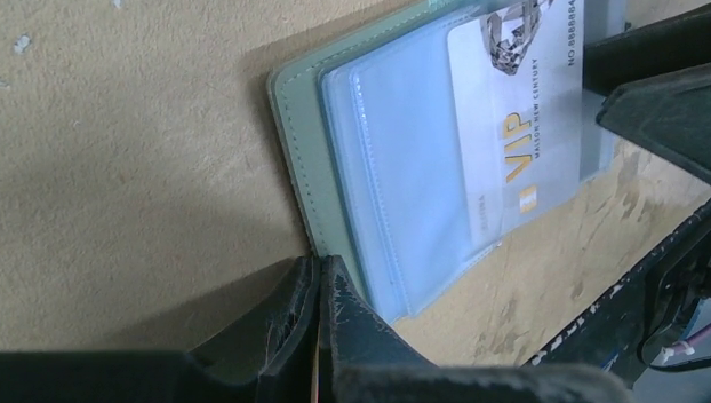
Looking at pixel (668, 394) and pixel (151, 44), the camera sits closer to pixel (151, 44).
The range from the camera to pixel (316, 192) is 5 in.
Pixel (112, 203) and pixel (669, 184) differ in depth, and the closer of them is pixel (112, 203).
The direct distance between pixel (112, 203) and pixel (668, 394) works out to 23 in.
